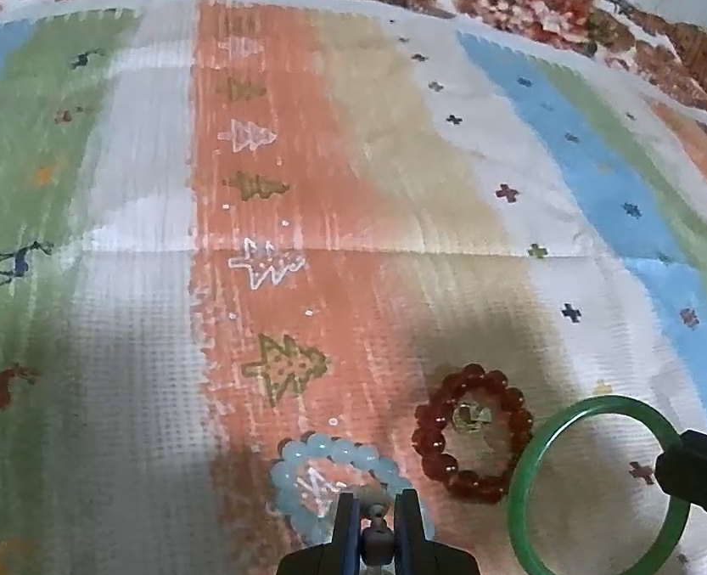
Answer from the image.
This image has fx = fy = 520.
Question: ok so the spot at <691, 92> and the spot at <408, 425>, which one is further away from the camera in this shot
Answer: The spot at <691, 92>.

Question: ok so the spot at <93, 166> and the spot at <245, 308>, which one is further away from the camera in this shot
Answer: The spot at <93, 166>.

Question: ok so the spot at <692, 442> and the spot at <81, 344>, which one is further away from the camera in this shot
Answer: The spot at <81, 344>.

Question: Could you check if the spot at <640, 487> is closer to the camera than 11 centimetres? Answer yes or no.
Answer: No.

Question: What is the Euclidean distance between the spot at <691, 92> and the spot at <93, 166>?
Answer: 103.5 centimetres.

